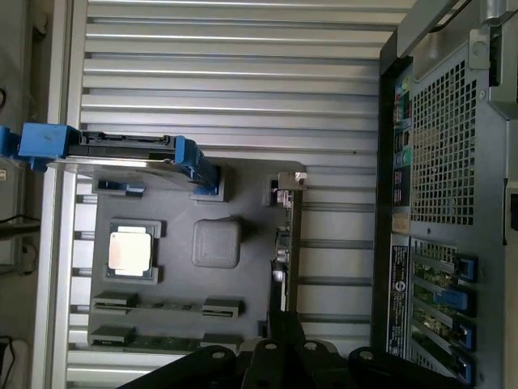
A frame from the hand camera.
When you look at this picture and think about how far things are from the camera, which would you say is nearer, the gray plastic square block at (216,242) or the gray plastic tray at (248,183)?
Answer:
The gray plastic square block
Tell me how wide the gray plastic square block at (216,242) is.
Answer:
0.029 m
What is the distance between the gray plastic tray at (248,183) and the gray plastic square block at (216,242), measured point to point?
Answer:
0.151 m
